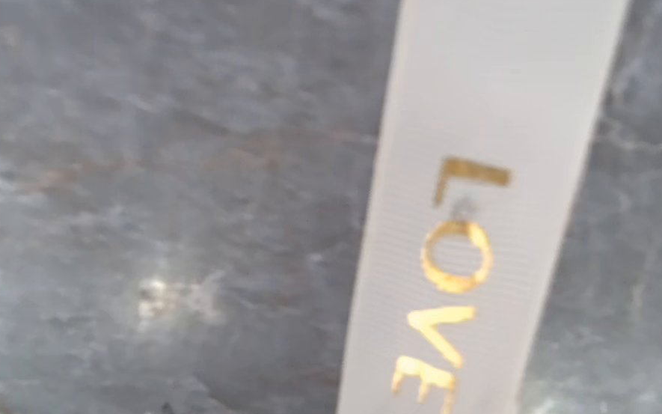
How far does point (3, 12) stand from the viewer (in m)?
0.067

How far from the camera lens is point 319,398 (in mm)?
78

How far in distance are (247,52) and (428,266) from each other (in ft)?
0.116

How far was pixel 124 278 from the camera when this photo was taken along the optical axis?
0.246 ft

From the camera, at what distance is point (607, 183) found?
6.9 centimetres

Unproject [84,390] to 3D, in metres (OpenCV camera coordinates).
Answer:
(-0.040, 0.028, 0.080)

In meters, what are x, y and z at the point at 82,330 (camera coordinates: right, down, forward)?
(-0.038, 0.018, 0.077)

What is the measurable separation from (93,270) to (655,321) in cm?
8.5

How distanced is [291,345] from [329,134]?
30 millimetres

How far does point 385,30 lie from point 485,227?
0.089 ft

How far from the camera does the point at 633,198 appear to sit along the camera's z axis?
6.9 centimetres

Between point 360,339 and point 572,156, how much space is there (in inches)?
1.49

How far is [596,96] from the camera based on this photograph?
6.6cm

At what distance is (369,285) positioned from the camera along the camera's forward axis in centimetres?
7.3

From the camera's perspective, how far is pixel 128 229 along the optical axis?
0.240 ft

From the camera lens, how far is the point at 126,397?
0.080 metres

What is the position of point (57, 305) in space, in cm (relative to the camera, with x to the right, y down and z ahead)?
(-4.2, 1.4, 7.6)
